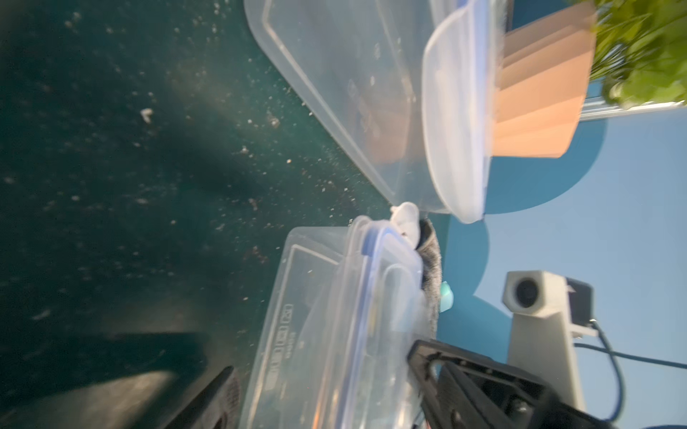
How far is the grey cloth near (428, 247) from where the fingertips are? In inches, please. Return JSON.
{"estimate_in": 10.5}
